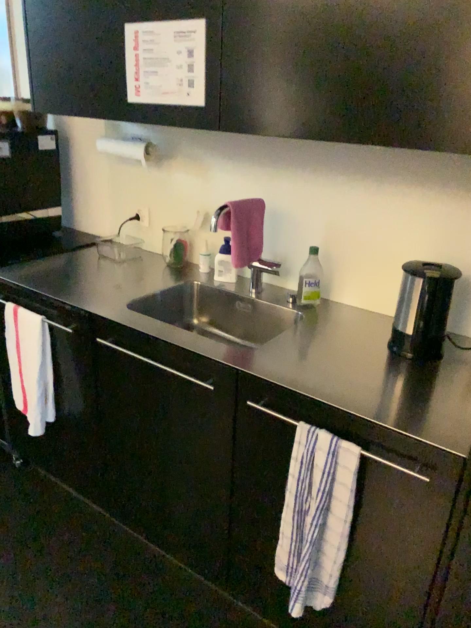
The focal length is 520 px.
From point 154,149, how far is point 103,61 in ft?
1.56

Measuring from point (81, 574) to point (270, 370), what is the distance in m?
1.06

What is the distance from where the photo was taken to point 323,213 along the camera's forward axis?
1.72 metres

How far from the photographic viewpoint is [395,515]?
1.17 m

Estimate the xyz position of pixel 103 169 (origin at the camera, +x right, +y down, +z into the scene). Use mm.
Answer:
(-570, -598, 2258)

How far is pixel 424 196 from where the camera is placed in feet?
4.94

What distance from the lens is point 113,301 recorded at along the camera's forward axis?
66.3 inches

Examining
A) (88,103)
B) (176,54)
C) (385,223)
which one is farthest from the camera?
(88,103)

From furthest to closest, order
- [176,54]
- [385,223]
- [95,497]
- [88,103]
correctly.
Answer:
[95,497] > [88,103] > [385,223] > [176,54]

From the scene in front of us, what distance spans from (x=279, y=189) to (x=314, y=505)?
104cm

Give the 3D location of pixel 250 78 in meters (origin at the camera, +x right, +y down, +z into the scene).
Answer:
(0.04, -0.59, 1.34)

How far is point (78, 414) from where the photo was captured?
1.82 metres

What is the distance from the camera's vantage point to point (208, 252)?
200 centimetres

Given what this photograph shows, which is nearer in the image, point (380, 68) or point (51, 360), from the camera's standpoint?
point (380, 68)

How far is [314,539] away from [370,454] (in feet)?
0.98

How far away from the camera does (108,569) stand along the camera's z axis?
1.78 meters

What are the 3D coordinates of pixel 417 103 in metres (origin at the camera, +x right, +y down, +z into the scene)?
(0.39, -0.44, 1.12)

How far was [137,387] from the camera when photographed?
1.57 meters

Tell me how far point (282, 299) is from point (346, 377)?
60 cm

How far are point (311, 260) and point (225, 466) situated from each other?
75cm

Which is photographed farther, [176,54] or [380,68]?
[176,54]

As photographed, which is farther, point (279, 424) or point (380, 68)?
point (279, 424)

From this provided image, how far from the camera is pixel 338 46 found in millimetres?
1190
